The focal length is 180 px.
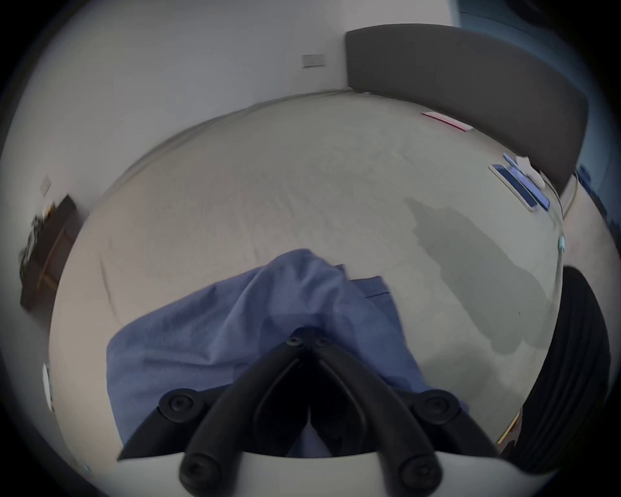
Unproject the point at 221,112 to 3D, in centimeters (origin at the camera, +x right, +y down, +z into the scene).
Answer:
(-56.5, -86.5, 85.3)

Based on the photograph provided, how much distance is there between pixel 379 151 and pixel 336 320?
13.15 inches

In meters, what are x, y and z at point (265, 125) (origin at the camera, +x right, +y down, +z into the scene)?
(-0.154, -0.419, 0.518)

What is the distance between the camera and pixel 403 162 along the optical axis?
0.285m

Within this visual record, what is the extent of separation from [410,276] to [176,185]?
496 mm

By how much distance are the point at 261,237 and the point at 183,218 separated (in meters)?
0.169

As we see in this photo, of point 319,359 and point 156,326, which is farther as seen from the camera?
point 156,326

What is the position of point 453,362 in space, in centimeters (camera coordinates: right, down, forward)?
(12.2, 9.7, 10.6)

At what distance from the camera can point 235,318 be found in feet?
0.404

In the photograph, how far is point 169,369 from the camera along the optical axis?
0.113m

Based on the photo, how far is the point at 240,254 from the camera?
0.200 meters

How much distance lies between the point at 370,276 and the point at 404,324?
0.055 meters

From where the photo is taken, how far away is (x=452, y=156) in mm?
300

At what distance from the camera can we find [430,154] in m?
0.303

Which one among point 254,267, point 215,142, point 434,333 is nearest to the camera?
point 434,333

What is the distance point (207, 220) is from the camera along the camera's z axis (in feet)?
0.808

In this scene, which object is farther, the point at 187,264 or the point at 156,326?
the point at 187,264

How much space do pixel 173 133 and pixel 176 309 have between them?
125.4 cm

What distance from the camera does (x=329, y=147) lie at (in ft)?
1.119

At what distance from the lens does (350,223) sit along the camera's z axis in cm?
20.9

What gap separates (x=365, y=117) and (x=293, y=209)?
485mm

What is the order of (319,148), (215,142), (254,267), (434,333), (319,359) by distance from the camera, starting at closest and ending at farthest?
(319,359), (434,333), (254,267), (319,148), (215,142)

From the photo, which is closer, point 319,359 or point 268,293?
point 319,359
